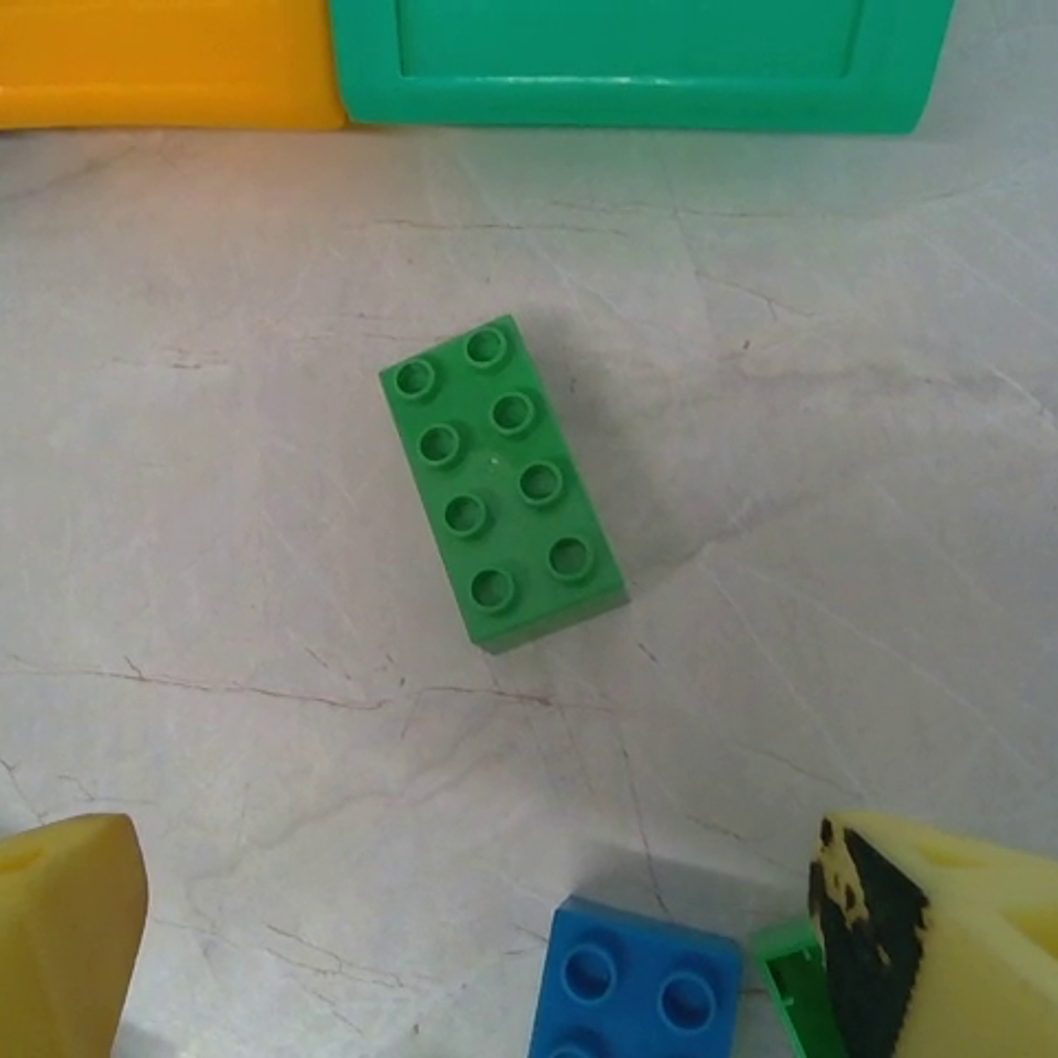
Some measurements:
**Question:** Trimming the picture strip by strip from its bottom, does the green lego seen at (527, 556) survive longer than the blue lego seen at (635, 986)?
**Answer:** yes

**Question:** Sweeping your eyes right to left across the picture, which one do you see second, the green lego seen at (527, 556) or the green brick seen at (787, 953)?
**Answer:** the green lego

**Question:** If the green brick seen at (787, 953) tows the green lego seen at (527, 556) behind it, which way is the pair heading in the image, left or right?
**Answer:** right

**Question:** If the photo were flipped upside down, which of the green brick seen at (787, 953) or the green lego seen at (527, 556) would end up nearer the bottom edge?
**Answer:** the green lego

